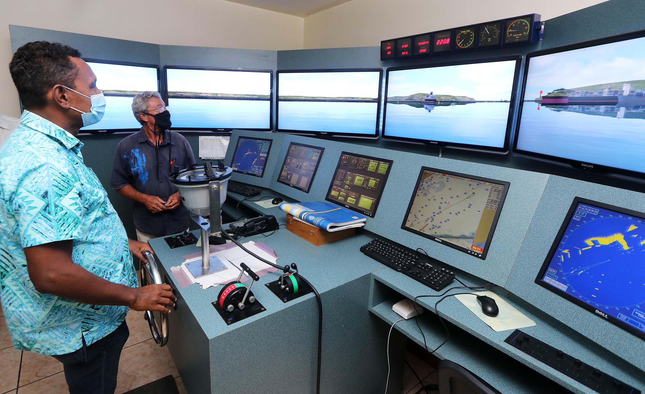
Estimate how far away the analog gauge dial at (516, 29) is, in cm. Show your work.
Opposite edges: (504, 29), (531, 29)
Physical size ≈ 16.5 cm
Size in pixels = 531 − 504 = 27 px
Focal length ≈ 340 px
Distance from the camera = focal length × physical size ÷ size in pixels = 340 × 16.5 ÷ 27 = 207.8 cm
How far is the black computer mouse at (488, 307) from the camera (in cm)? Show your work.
Opposite edges: (482, 295), (494, 316)
Physical size ≈ 9.0 cm
Size in pixels = √((494 − 482)² + (316 − 295)²) = 24 px
Distance from the camera = focal length × physical size ÷ size in pixels = 340 × 9.0 ÷ 24 = 127.5 cm
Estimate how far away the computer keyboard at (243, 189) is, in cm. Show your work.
Opposite edges: (227, 184), (259, 194)
Physical size ≈ 28.2 cm
Size in pixels = √((259 − 227)² + (194 − 184)²) = 34 px
Distance from the camera = focal length × physical size ÷ size in pixels = 340 × 28.2 ÷ 34 = 282.0 cm
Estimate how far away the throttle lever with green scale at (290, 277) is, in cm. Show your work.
Opposite edges: (293, 262), (293, 292)
Physical size ≈ 12.1 cm
Size in pixels = 292 − 262 = 30 px
Distance from the camera = focal length × physical size ÷ size in pixels = 340 × 12.1 ÷ 30 = 137.1 cm
